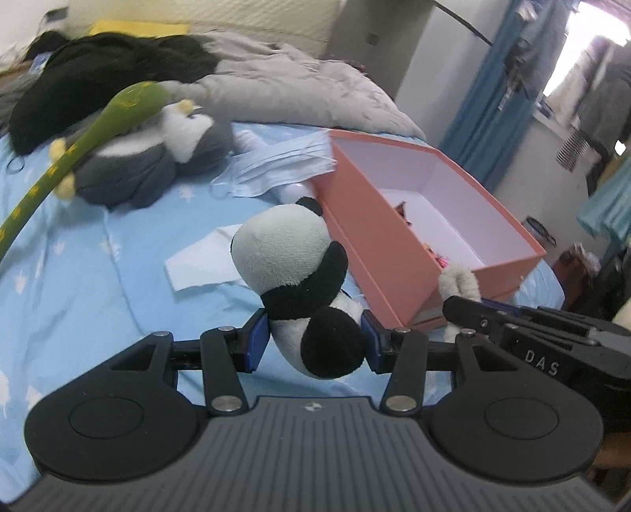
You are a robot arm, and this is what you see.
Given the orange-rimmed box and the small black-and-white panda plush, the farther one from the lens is the orange-rimmed box.
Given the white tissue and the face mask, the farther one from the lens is the face mask.
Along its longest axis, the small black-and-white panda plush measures 8.9 cm.
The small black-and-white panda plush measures 4.6 cm across.
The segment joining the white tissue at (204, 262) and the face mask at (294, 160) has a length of 21.0 cm.
